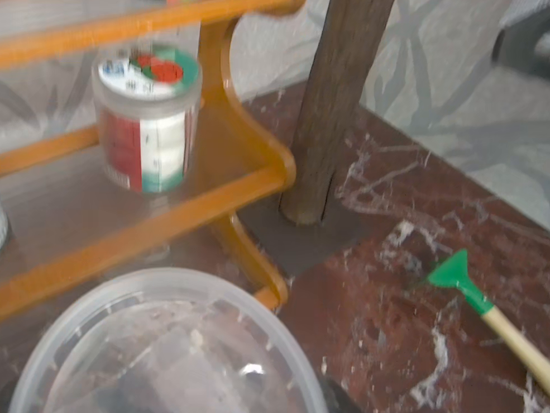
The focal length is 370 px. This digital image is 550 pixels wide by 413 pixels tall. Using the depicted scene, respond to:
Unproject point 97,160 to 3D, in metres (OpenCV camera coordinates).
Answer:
(-0.159, -0.039, 0.308)

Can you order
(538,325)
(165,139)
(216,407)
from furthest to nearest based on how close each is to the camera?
1. (538,325)
2. (165,139)
3. (216,407)

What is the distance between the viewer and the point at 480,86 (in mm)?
702

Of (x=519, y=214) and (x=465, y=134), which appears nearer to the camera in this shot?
(x=519, y=214)

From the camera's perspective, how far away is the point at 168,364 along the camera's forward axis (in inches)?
3.27

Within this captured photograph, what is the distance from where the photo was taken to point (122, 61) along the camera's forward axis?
0.261 metres

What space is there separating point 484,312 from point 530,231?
20.8 cm

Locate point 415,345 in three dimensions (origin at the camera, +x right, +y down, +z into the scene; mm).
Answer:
(137, 136, 465)

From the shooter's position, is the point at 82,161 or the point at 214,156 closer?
the point at 82,161

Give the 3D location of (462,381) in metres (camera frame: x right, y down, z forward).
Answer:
(0.175, 0.162, 0.453)

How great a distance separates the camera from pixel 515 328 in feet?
1.567

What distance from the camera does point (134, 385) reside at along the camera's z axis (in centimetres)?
7.8

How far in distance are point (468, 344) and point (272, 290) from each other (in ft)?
0.709

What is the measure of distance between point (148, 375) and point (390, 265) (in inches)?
18.79

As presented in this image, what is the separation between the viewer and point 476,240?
1.954 feet

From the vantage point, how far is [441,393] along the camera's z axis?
43.7 centimetres

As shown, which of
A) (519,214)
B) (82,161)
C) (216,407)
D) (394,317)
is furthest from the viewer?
(519,214)

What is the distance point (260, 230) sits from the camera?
0.506 m

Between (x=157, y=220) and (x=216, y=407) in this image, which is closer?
(x=216, y=407)

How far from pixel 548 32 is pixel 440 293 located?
14.94 inches

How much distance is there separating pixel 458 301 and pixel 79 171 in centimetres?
45.1

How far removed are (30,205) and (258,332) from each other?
25.4 centimetres

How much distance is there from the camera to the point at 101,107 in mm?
249
